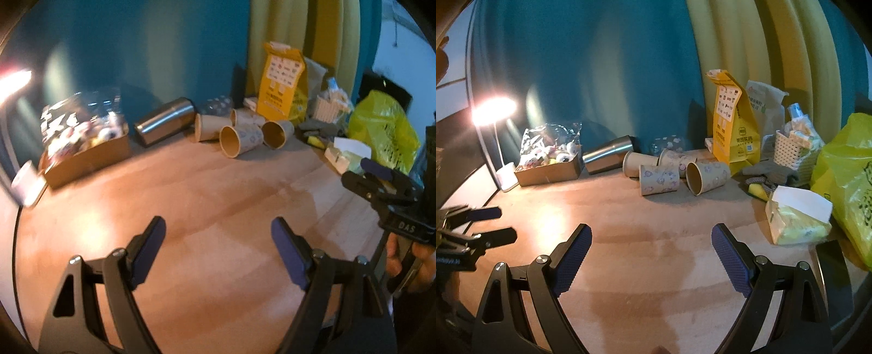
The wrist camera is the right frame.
depth at the steel tumbler @ <608, 156>: 46.2 cm
depth to the bare counter @ <654, 272>: 21.2 cm
closest to lens, the open-mouthed cup @ <707, 175> or the blue wall @ <599, 68>: the open-mouthed cup
deeper of the spot at pixel <596, 277> and the yellow paper bag @ <734, 128>: the yellow paper bag @ <734, 128>
real distance the open-mouthed cup @ <707, 175> to the yellow paper bag @ <734, 128>: 13.5 cm
measured depth of the spot at pixel <607, 202>: 36.3 cm
the spot at pixel <782, 206> z-depth: 20.3 cm
